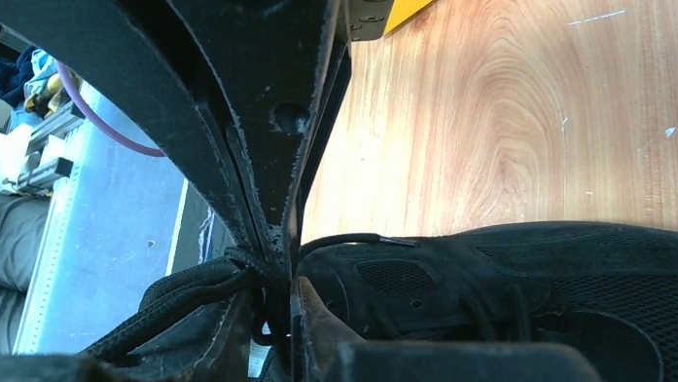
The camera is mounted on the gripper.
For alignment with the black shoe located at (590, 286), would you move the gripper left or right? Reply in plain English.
Hmm, right.
